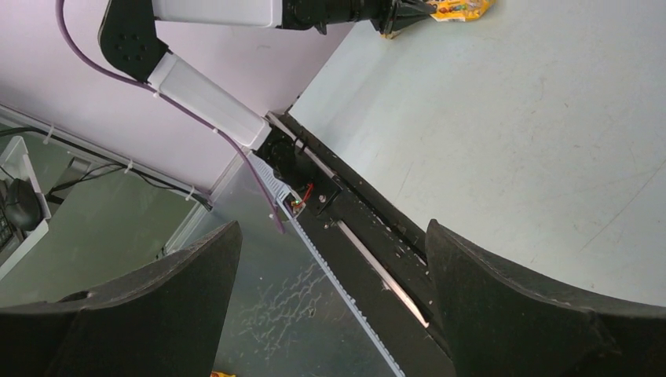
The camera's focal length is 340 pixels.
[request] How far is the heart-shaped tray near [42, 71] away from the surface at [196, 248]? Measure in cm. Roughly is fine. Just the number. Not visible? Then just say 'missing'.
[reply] missing
